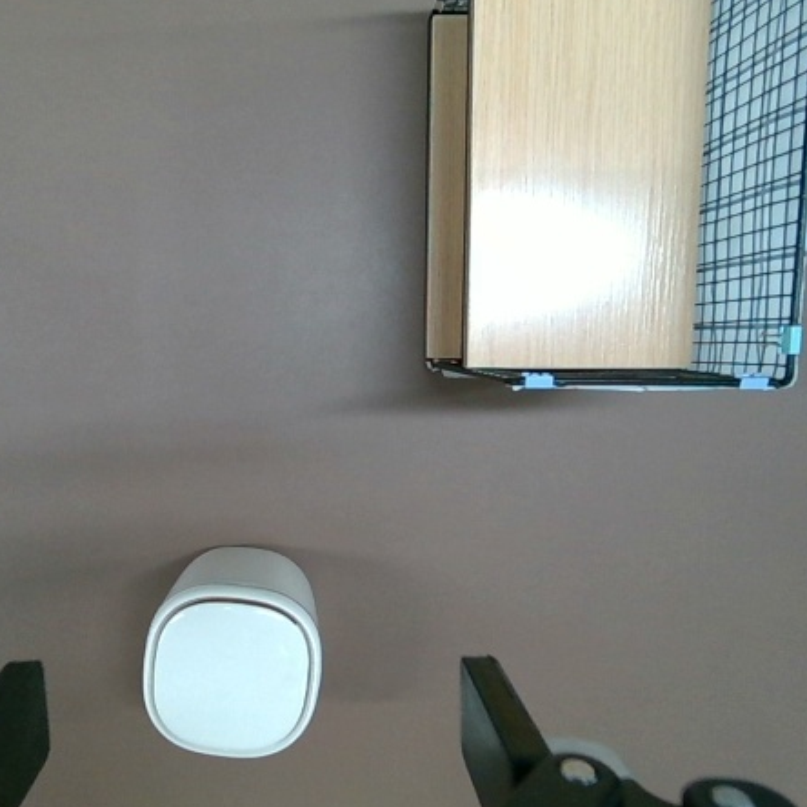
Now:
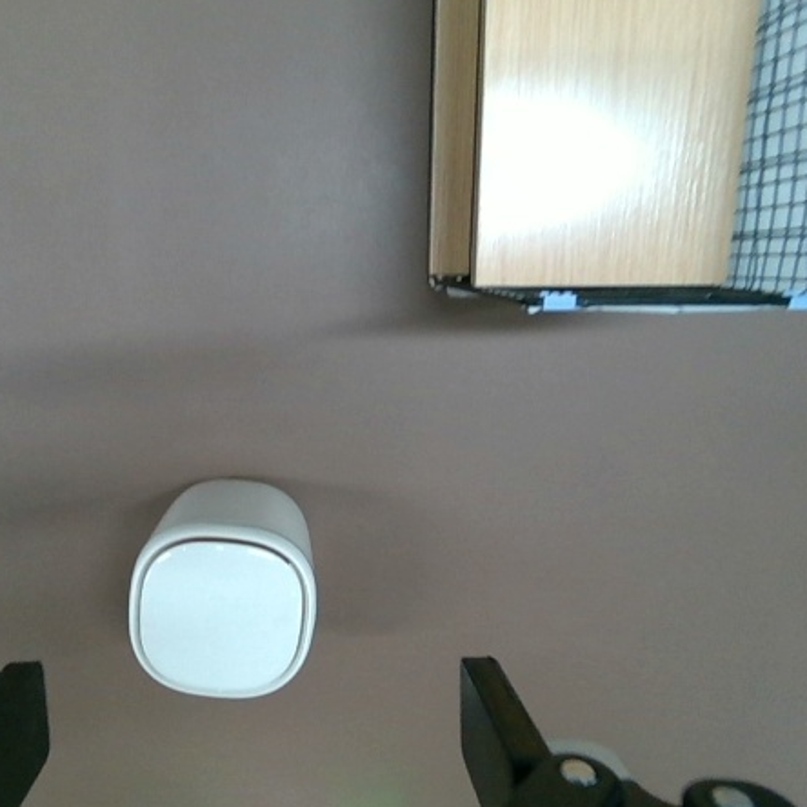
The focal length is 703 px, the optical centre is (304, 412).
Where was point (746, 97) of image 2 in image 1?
[697, 208]
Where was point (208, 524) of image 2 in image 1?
[218, 586]
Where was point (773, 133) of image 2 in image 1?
[721, 239]
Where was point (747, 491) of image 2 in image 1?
[730, 562]
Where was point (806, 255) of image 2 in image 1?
[754, 343]
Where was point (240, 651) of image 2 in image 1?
[248, 710]
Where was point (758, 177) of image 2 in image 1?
[712, 276]
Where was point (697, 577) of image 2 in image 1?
[686, 646]
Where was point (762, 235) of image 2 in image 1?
[718, 325]
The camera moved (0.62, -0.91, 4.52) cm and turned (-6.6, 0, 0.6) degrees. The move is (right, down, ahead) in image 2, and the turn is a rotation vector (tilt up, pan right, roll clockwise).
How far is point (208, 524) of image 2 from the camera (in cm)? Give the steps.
Match in image 1: (218, 586)
Lens distortion: small
Corrected for the turn = (218, 586) rotated by (6.6, 0, -0.6) degrees = (221, 503)
Shift in y = 503 - 524 = -21 px
Pixels from centre = 503 - 412 = 91 px
Depth = (focal length · move down - pixels from centre · move ahead) / shift = (703 · (-0.91) - 91 · 4.52) / (-21) = (-639.73 - 411.32) / (-21) = -1051.05 / (-21) = 50.0 cm
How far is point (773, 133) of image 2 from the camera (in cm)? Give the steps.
Match in image 1: (721, 239)
Lens distortion: small
Corrected for the turn = (721, 239) rotated by (6.6, 0, -0.6) degrees = (734, 146)
Shift in x = 734 - 773 = -39 px
Pixels from centre = 734 - 304 = 430 px
Depth = (focal length · move right - pixels from centre · move ahead) / shift = (703 · 0.62 - 430 · 4.52) / (-39) = (435.86 - 1943.6) / (-39) = -1507.74 / (-39) = 38.7 cm
